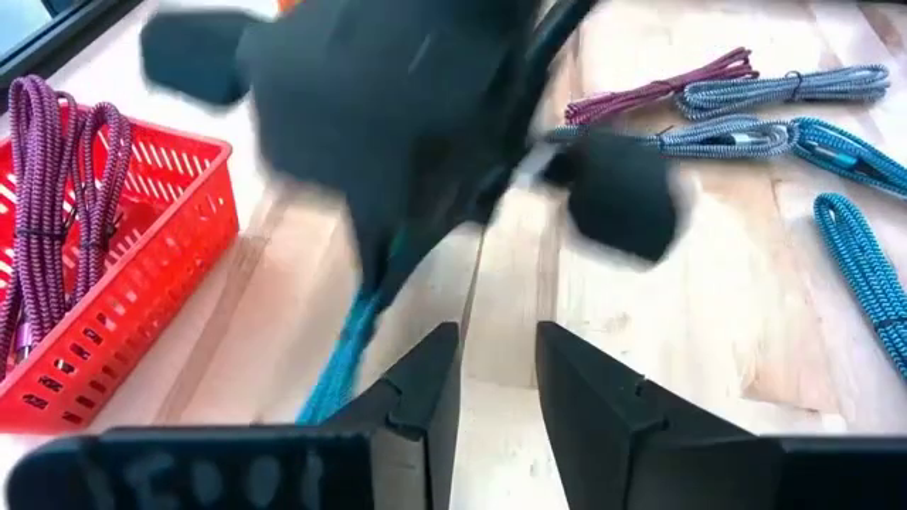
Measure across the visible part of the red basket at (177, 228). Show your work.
Physical span ~ 14.3 cm
Edges: (56, 432), (204, 138)
Span in the image = sqrt((204 - 56)**2 + (432 - 138)**2) = 329 px
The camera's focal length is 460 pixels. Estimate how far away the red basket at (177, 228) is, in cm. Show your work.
Depth = focal length * physical span / span in the image = 460 * 14.3 / 329 = 20.0 cm
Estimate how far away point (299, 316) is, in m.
0.235
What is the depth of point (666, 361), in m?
0.221
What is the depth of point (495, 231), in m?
0.268
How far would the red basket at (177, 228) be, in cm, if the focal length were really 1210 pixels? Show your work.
Depth = focal length * physical span / span in the image = 1210 * 14.3 / 329 = 52.6 cm
